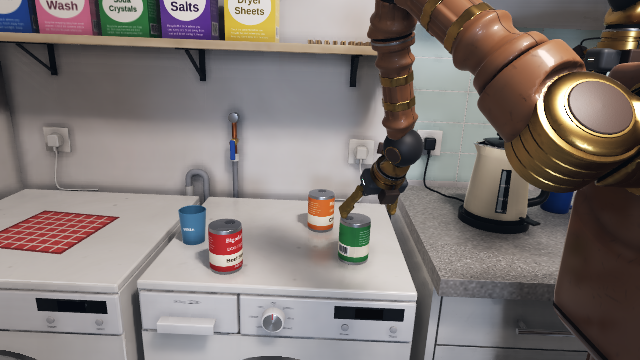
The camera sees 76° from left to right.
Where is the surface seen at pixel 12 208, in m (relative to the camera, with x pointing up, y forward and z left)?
(-0.085, 1.233, 0.921)

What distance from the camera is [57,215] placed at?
119.4 centimetres

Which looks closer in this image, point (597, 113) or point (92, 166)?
point (597, 113)

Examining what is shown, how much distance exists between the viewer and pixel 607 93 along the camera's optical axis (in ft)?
1.291

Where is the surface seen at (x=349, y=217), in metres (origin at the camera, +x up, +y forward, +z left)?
(-0.089, 0.979, -0.070)

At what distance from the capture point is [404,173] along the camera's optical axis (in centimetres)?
77.5

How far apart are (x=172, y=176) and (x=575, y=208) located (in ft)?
3.990

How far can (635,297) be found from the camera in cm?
43.2

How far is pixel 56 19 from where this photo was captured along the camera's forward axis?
1127mm

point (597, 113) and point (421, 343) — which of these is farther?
point (421, 343)

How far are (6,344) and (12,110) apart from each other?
81.7 cm

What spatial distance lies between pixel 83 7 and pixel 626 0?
48.50 inches

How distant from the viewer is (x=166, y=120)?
136.1cm

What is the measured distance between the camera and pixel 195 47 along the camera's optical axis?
106.2cm

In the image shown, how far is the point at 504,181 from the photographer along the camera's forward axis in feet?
3.328

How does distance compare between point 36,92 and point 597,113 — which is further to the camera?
point 36,92

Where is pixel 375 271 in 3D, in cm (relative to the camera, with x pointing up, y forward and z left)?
(-21.1, 95.0, -12.8)

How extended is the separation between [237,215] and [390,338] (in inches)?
22.96

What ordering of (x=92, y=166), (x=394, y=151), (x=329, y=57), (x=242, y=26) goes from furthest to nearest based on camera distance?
(x=92, y=166), (x=329, y=57), (x=242, y=26), (x=394, y=151)

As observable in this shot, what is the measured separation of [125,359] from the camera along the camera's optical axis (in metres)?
0.912

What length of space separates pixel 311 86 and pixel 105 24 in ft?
1.994

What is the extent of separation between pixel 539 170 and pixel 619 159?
6.9 cm

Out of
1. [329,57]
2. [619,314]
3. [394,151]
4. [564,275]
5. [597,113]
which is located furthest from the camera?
[329,57]
